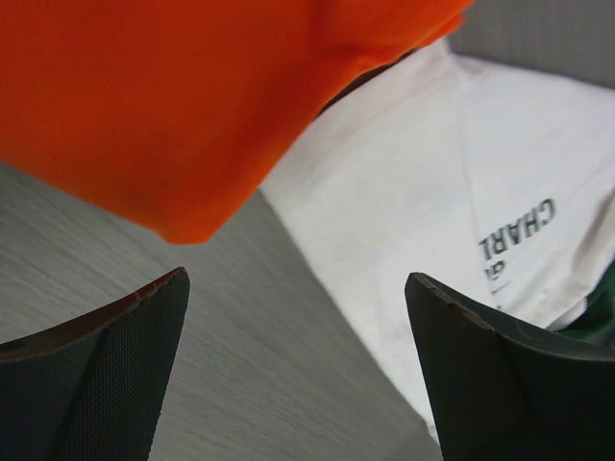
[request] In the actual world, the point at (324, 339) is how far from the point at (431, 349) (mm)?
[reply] About 189 mm.
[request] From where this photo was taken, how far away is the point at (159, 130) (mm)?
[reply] About 126 mm.
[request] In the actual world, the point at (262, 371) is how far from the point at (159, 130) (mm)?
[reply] About 212 mm.
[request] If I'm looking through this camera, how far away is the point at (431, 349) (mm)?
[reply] About 120 mm.
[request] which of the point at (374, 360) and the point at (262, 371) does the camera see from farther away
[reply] The point at (374, 360).
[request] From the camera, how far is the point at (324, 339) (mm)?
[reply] About 300 mm.
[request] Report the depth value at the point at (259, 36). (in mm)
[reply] About 128 mm.
